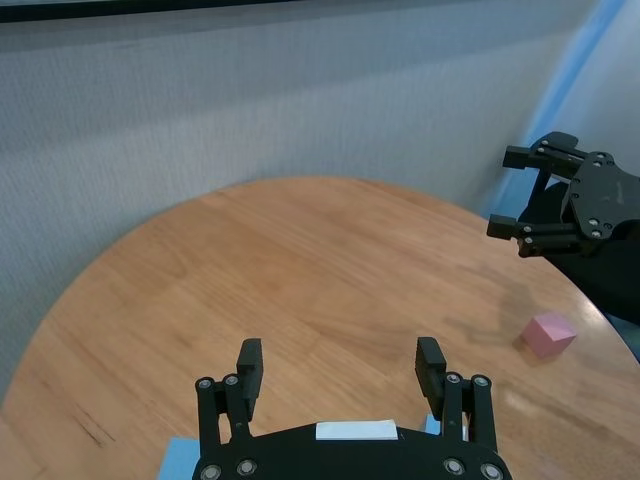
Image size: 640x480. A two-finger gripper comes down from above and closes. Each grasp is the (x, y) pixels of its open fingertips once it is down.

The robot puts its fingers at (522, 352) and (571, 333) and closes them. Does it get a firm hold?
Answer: Yes

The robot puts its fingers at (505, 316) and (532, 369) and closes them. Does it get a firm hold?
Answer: No

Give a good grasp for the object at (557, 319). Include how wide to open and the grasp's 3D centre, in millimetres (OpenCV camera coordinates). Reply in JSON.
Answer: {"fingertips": [[529, 315], [560, 368]], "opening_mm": 63, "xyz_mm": [231, 98, 393]}

